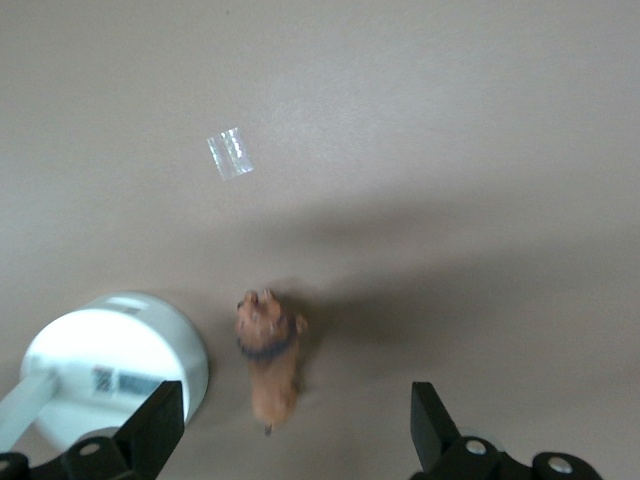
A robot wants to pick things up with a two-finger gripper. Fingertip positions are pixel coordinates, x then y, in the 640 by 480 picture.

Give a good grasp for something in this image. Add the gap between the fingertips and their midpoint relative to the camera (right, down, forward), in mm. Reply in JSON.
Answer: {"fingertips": [[237, 355], [318, 354]], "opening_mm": 51, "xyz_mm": [-28, 68, 239]}

